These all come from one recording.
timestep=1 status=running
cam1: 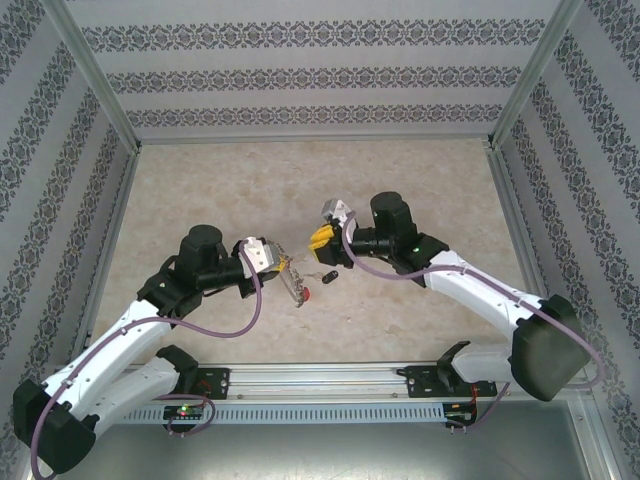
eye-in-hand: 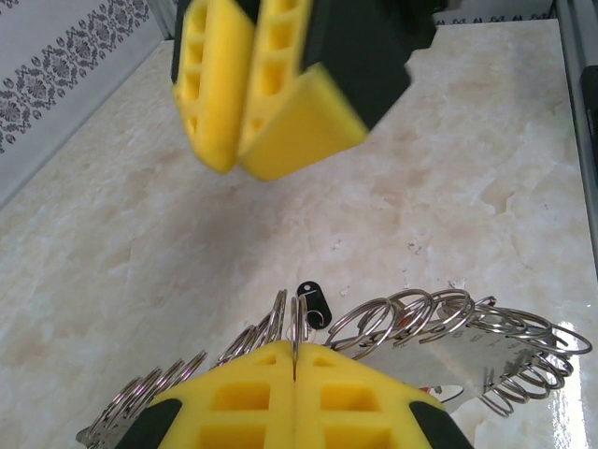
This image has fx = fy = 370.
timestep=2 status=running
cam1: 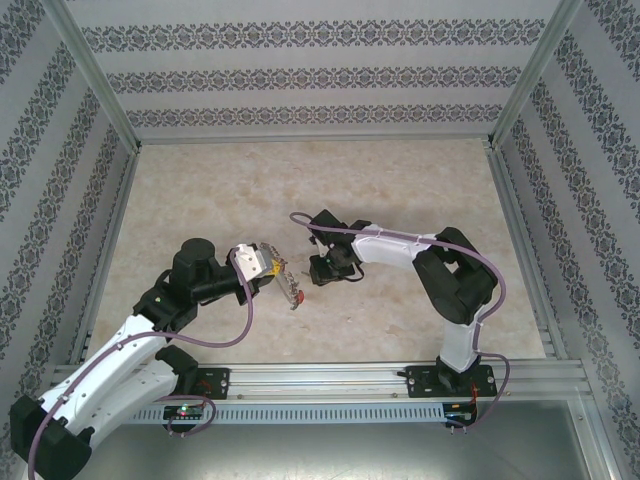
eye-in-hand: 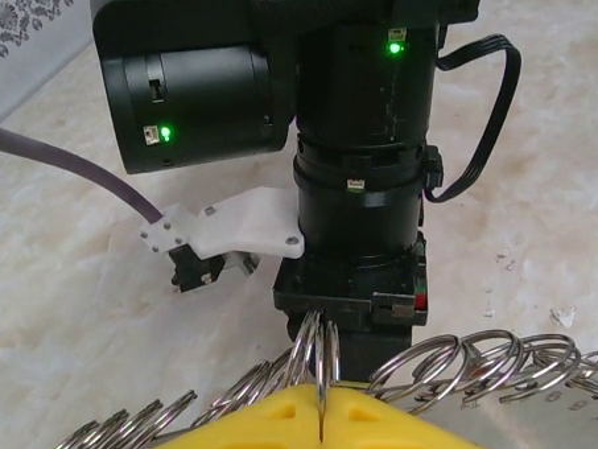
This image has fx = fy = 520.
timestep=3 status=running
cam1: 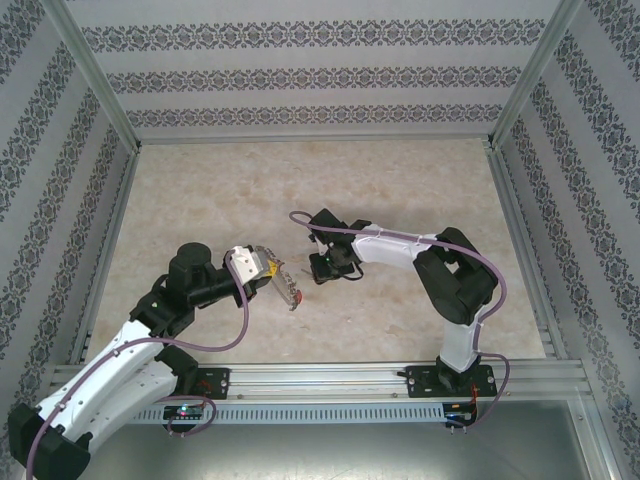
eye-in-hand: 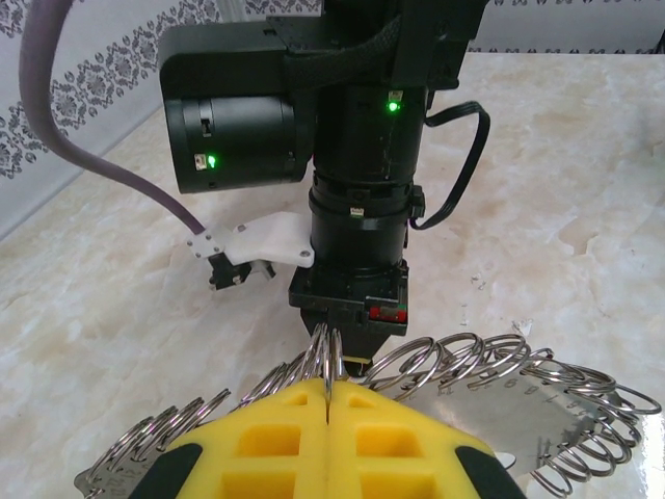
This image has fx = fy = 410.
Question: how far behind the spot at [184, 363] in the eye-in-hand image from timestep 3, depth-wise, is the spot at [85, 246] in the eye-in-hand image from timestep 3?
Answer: ~131 mm

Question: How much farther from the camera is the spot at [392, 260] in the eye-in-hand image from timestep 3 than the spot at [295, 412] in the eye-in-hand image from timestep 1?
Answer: 171 mm

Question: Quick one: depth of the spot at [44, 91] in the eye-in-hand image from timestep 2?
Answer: ~629 mm

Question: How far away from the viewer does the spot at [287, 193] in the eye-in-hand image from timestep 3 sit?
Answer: ~472 mm

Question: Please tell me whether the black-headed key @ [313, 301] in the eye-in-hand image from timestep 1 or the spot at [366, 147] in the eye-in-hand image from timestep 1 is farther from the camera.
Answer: the spot at [366, 147] in the eye-in-hand image from timestep 1

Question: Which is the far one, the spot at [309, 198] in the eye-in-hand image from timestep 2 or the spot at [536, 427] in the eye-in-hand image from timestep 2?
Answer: the spot at [309, 198] in the eye-in-hand image from timestep 2

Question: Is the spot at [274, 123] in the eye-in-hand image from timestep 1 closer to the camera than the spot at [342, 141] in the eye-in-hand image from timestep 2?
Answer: yes

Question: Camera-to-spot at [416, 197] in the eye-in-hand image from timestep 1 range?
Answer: ~380 mm

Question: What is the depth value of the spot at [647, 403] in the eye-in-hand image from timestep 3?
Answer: ~260 mm

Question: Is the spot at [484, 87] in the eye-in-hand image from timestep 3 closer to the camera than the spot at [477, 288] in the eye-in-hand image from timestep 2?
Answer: no

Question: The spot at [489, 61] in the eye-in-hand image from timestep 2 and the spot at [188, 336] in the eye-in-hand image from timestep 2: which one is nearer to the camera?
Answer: the spot at [188, 336] in the eye-in-hand image from timestep 2

